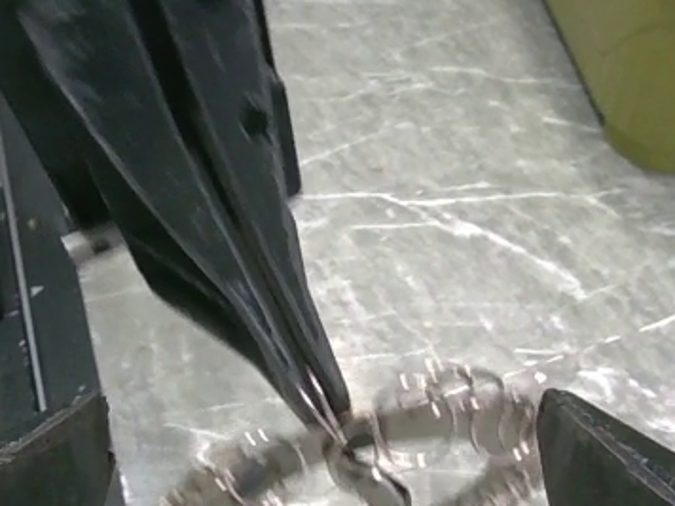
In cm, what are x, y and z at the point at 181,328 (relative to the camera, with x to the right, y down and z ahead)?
(-10.0, 4.9, 47.6)

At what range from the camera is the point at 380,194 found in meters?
0.543

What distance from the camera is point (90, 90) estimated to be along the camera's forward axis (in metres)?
0.172

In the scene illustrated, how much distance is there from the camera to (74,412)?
12.9cm

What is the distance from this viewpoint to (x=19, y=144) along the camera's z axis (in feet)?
1.906

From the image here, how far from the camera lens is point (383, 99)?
60.4 cm

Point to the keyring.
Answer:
(382, 433)

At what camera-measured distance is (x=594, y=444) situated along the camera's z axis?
11.3cm

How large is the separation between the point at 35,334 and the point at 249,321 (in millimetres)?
334

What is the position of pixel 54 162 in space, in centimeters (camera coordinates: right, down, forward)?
(-7.6, -2.4, 20.3)

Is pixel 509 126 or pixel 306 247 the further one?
pixel 509 126

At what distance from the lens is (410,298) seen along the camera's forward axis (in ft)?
1.599

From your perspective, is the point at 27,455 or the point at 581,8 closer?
the point at 27,455

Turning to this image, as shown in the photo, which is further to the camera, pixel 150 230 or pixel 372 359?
pixel 372 359

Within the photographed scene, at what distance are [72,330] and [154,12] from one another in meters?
0.344

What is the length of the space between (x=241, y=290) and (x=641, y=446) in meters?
0.110

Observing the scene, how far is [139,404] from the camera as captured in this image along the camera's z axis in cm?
44.3

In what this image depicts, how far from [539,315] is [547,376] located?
0.044 meters
